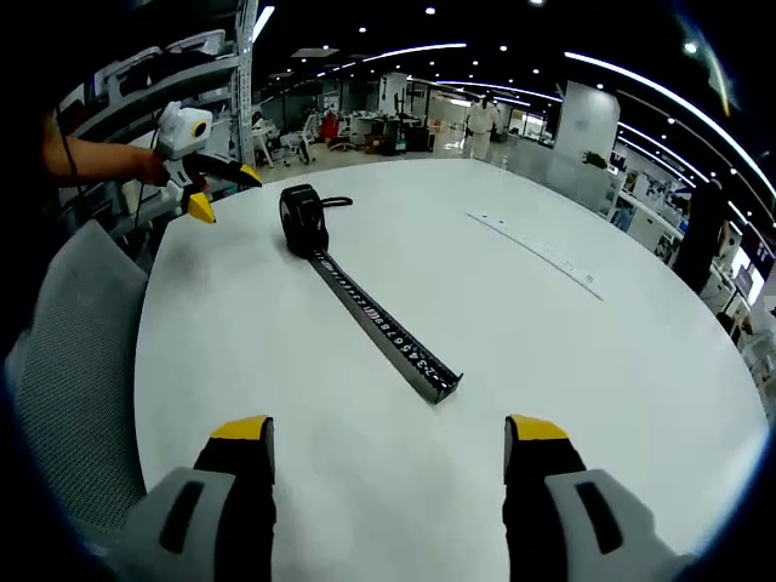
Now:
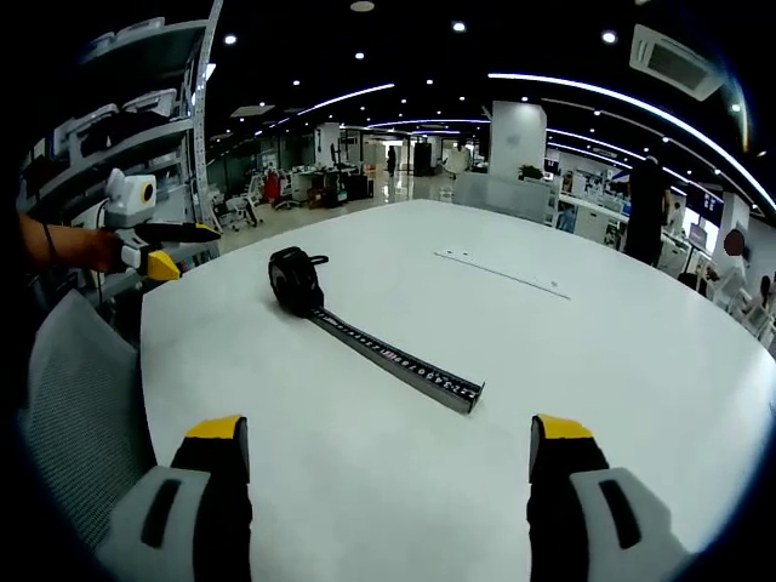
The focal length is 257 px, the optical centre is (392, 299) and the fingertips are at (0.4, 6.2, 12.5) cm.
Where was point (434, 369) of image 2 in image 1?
[414, 341]
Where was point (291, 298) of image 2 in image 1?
[293, 237]
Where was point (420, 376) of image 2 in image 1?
[395, 346]
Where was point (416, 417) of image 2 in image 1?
[377, 391]
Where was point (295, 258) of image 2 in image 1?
[303, 196]
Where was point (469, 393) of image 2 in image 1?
[442, 382]
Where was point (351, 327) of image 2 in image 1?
[344, 276]
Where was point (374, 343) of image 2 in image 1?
[361, 297]
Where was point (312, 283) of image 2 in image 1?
[317, 223]
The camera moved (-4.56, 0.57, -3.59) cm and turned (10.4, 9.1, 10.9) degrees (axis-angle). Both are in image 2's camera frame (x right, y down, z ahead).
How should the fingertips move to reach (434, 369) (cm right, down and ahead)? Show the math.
In image 1: (414, 341)
Lens distortion: small
Corrected for the turn = (414, 341) rotated by (-10.4, -9.1, -10.9) degrees = (386, 389)
Disparity in x = 386 - 434 = -48 px
Pixels from centre = 386 - 392 = -6 px
Depth = (focal length * move right - pixels from centre * move ahead) / disparity = (257 * (-4.56) - (-6) * (-3.59)) / (-48) = (-1171.92 - 21.54) / (-48) = -1193.46 / (-48) = 24.9 cm
Right of the camera: about 4.2 cm
Down from the camera: about 7.0 cm
Offset = (right, down, depth) - fingertips = (4.2, 7.0, 24.9) - (0.4, 6.2, 12.5) = (3.8, 0.8, 12.4) cm
Between the fingers? no
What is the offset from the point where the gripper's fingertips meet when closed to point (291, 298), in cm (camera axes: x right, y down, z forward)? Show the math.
In image 1: (293, 237)
Lens distortion: small
Corrected for the turn = (293, 237) rotated by (-10.4, -9.1, -10.9) degrees = (239, 306)
Disparity in x = 239 - 291 = -52 px
Pixels from centre = 239 - 392 = -153 px
Depth = (focal length * move right - pixels from centre * move ahead) / disparity = (257 * (-4.56) - (-153) * (-3.59)) / (-52) = (-1171.92 - 549.27) / (-52) = -1721.19 / (-52) = 33.1 cm
Right of the camera: about -13.7 cm
Down from the camera: about -0.1 cm
Offset = (right, down, depth) - fingertips = (-13.7, -0.1, 33.1) - (0.4, 6.2, 12.5) = (-14.1, -6.3, 20.6) cm
Between the fingers? no
